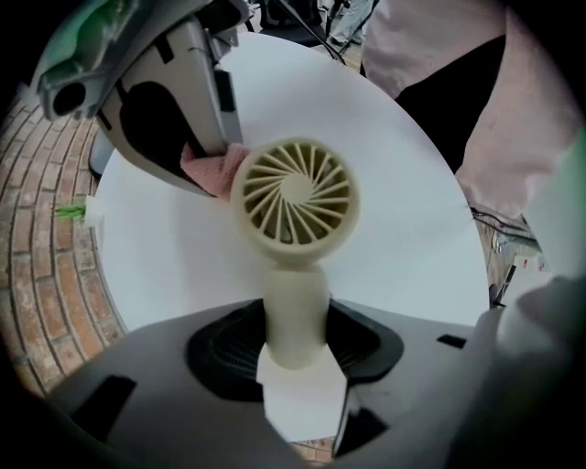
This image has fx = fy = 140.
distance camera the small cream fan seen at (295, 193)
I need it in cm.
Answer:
8.4 cm
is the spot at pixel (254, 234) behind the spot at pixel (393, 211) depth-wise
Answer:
no
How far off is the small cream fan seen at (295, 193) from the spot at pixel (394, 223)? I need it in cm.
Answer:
8.9 cm
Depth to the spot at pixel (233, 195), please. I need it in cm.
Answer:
6.5 cm
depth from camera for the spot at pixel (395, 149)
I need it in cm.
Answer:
10.0 cm
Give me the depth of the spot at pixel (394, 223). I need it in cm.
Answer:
10.3 cm
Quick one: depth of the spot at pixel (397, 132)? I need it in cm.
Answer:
9.8 cm
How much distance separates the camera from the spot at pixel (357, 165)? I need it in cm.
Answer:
10.4 cm
